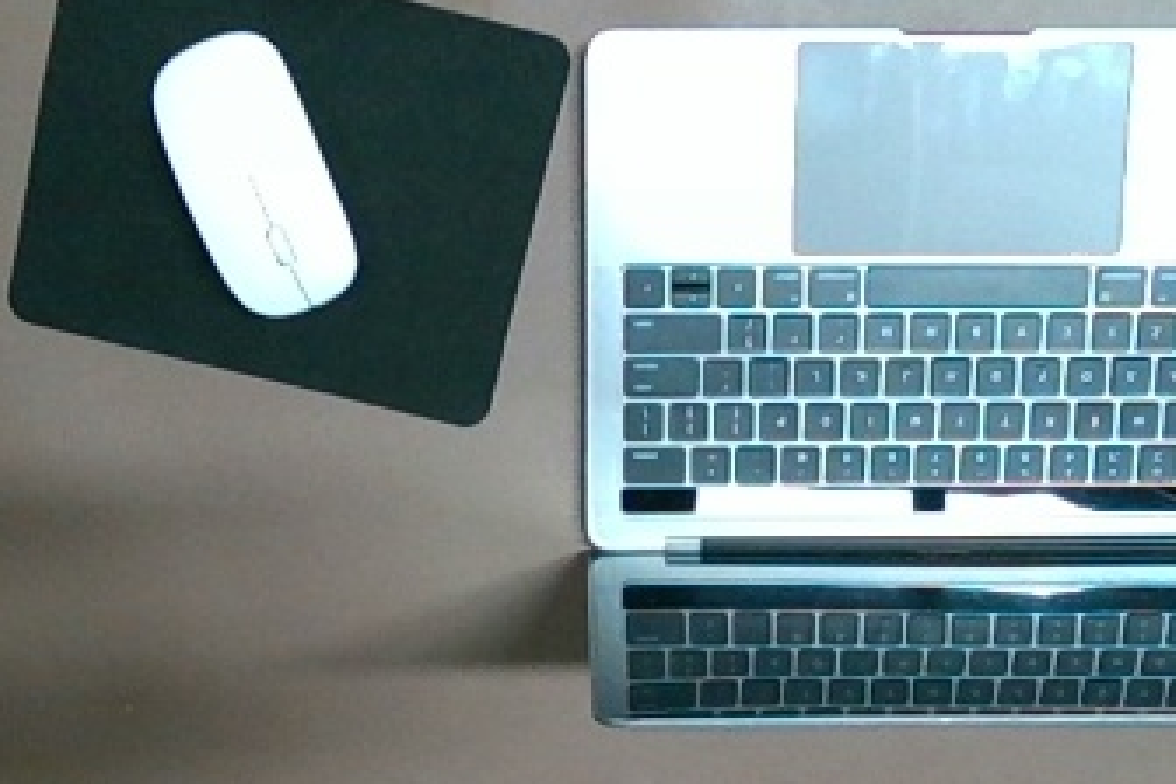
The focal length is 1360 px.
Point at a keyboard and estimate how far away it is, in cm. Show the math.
Pixel: (894, 376)
Edges: (952, 266), (955, 483)
Size in pixels = sqrt((955 - 952)^2 + (483 - 266)^2) = 217 px
Real size: about 9.0 cm
Distance = focal length * real size / size in pixels = 1360 * 9.0 / 217 = 56.4 cm
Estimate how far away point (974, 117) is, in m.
0.541
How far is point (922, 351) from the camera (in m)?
0.558
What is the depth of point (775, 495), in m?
0.570
